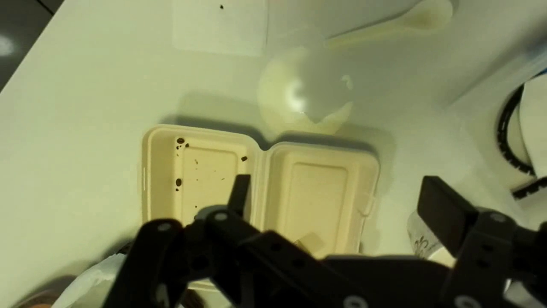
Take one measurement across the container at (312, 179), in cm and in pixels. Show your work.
Actual span ≈ 30.7 cm
Edges: (142, 176), (370, 208)
Apparent span = √((370 − 142)² + (208 − 176)²) = 230 px
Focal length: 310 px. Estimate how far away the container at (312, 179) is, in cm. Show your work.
Distance from the camera = focal length × actual span ÷ apparent span = 310 × 30.7 ÷ 230 = 41.4 cm
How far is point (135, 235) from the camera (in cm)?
51.4
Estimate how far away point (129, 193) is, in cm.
49.3
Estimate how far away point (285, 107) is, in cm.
41.8
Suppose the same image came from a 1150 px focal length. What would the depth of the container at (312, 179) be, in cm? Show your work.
Distance from the camera = focal length × actual span ÷ apparent span = 1150 × 30.7 ÷ 230 = 153.5 cm
